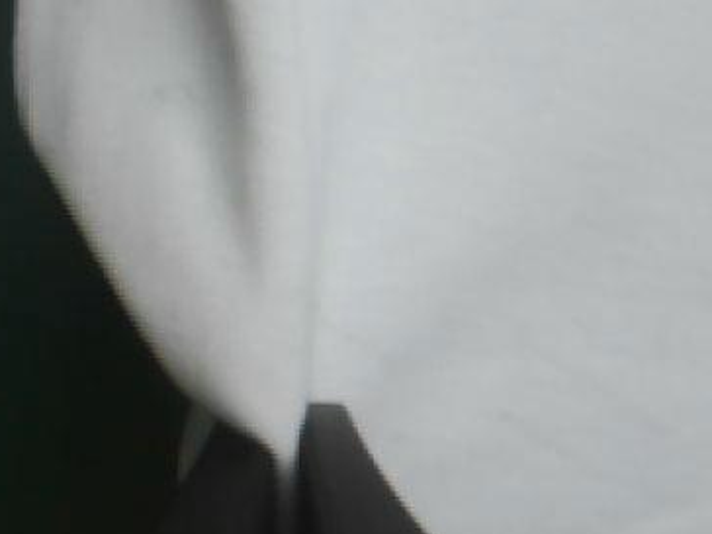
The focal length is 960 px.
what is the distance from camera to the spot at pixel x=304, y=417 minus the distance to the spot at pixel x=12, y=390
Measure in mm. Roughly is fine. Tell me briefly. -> Looks like -68 mm.
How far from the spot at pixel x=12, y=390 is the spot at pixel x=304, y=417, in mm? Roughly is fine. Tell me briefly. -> Best guess: 89 mm.
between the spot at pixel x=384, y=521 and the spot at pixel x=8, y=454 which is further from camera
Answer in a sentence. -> The spot at pixel x=8, y=454 is deeper.
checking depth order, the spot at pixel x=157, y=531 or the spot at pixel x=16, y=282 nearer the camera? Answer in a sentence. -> I'd say the spot at pixel x=157, y=531.
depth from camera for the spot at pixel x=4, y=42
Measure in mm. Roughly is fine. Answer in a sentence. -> I'd estimate 177 mm.
